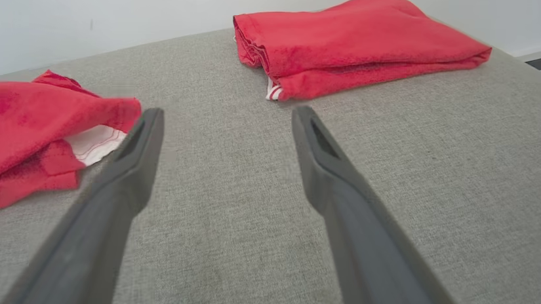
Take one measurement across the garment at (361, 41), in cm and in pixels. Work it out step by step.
Actual size: about 20.9 cm
Endpoints: (242, 62), (450, 27)
Size in the image = sqrt((450 - 242)^2 + (62 - 27)^2) = 211 px
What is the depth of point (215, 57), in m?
0.361
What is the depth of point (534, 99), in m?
0.243
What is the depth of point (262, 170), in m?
0.215
